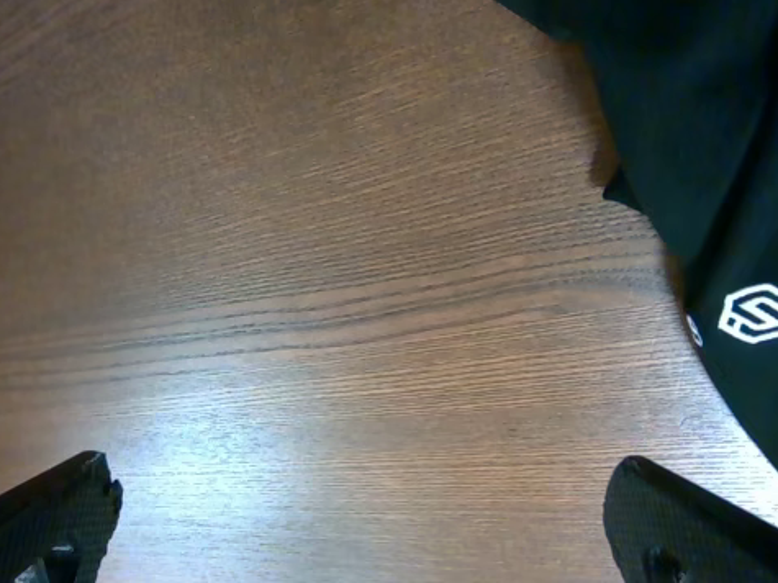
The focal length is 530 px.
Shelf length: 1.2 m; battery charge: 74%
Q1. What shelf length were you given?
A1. 1.2 m

Q2. the depth at the black shirt at pixel (759, 141)? Roughly is fine.
A2. 15 cm

Q3. Shift the hand to face the black shirt at pixel (759, 141): how much over and up or down? Roughly is fine.
A3. right 11 cm, up 5 cm

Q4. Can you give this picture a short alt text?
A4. A dark cloth with a white logo lies on a brown wood-grain surface, with two black gripper fingers in view.

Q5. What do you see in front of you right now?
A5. I see a brown wood-grain surface with a dark piece of fabric bearing a white geometric logo on the right, and my two black gripper fingers at the bottom corners.

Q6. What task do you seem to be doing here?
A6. Probably handling or folding cloth

